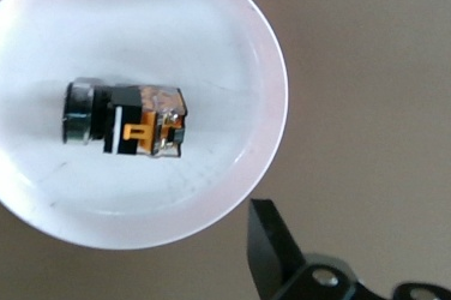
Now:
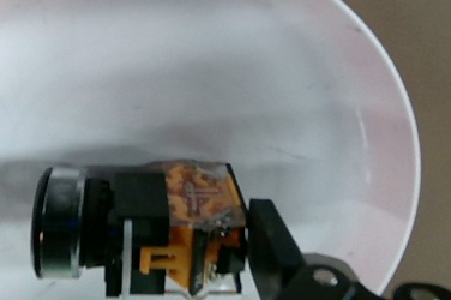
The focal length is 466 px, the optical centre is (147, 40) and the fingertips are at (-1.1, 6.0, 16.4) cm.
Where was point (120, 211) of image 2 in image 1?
[114, 102]
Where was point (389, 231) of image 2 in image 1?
[272, 128]
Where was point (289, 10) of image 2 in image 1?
out of view
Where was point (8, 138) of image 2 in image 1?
[47, 65]
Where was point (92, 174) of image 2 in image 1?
[97, 88]
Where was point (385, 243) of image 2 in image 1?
[270, 136]
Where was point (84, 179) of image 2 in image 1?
[93, 90]
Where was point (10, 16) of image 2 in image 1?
out of view
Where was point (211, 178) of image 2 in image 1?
[168, 94]
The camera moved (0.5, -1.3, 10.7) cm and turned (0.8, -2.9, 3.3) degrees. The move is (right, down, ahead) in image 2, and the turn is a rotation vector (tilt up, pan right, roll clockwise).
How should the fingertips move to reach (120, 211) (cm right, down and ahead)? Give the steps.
Same point in image 1: (114, 102)
Lens distortion: small
With the camera's turn undone = (114, 102) rotated by (-0.8, 2.9, -3.3) degrees = (141, 110)
Shift in y = 110 - 211 = -101 px
Pixels from centre = 110 - 40 = 70 px
Depth = (focal length × move down - pixels from centre × move ahead) / shift = (466 × (-1.3) - 70 × 10.7) / (-101) = (-605.8 - 749) / (-101) = -1354.8 / (-101) = 13.4 cm
Right of the camera = (x - centre x) × depth / focal length = (120 - 147) × 13.4 / 466 = -0.8 cm
Down from the camera = (y - centre y) × depth / focal length = (211 - 40) × 13.4 / 466 = 4.9 cm
From the fingertips = (right, down, depth) - fingertips = (-0.8, 4.9, 13.4) - (-1.1, 6.0, 16.4) = (0.3, -1.1, -3.0) cm
If I closed now, would that point be between the fingertips? maybe
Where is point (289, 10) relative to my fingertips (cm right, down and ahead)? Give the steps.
Same point in image 1: out of view, so can't triangulate
Depth ≈ 14.6 cm
Right of the camera = (x - centre x) × depth / focal length = (289 - 147) × 14.6 / 466 = 4.4 cm
Down from the camera = (y - centre y) × depth / focal length = (10 - 40) × 14.6 / 466 = -0.9 cm
From the fingertips = (right, down, depth) - fingertips = (4.4, -0.9, 14.6) - (-1.1, 6.0, 16.4) = (5.5, -6.9, -1.8) cm
If I closed now, would that point be between the fingertips? no
